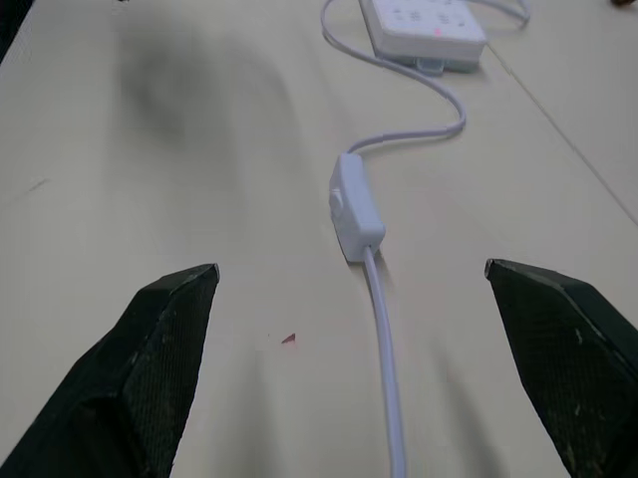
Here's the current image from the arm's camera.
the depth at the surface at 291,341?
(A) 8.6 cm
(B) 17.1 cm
(B) 17.1 cm
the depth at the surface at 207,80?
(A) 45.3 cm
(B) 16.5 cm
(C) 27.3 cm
(C) 27.3 cm
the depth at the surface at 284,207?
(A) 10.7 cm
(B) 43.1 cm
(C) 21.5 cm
(C) 21.5 cm
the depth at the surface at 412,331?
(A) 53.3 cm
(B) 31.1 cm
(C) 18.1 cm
(C) 18.1 cm
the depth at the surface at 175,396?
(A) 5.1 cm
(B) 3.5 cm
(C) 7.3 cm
(C) 7.3 cm
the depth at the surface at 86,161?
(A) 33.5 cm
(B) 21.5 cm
(B) 21.5 cm
